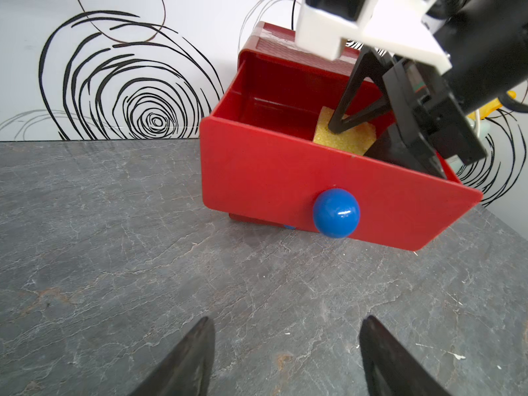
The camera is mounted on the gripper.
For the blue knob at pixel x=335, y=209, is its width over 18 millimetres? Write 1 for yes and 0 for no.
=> 1
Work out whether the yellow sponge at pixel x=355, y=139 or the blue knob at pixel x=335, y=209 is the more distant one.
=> That would be the yellow sponge.
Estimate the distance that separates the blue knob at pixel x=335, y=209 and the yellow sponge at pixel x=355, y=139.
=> Roughly 13.8 centimetres.
